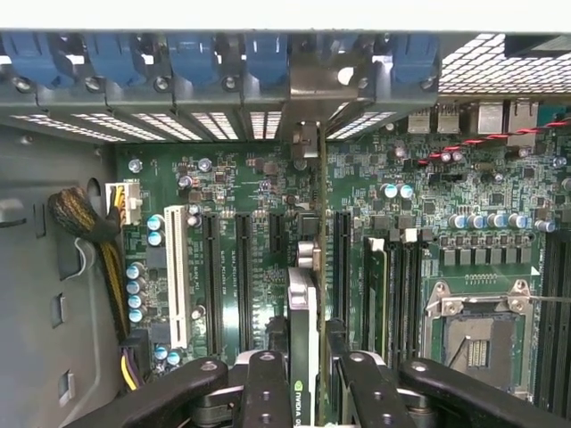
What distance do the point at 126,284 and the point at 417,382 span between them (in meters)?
0.180

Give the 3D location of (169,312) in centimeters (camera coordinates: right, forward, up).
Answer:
(-7.3, 22.2, -6.0)

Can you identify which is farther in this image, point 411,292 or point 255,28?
point 411,292

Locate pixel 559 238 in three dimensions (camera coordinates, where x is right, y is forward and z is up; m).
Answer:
(0.181, 0.229, -0.013)

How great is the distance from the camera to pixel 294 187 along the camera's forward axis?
0.721ft

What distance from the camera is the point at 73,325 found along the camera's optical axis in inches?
6.81

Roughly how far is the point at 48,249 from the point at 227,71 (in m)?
0.116

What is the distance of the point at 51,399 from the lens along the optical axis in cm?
15.5

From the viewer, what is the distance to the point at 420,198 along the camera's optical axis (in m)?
0.225

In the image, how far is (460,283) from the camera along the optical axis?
232 millimetres

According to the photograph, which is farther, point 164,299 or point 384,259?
point 164,299

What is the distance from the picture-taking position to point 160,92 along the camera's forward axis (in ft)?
0.346

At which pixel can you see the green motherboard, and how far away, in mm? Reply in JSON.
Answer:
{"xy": [233, 178], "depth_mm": 217}

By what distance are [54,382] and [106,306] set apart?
0.179 ft

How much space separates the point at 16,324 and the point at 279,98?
131mm

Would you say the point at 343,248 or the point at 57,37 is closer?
the point at 57,37

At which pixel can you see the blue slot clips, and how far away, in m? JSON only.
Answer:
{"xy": [192, 58], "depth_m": 0.092}

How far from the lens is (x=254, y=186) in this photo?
21.8 cm

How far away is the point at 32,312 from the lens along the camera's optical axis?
0.470ft
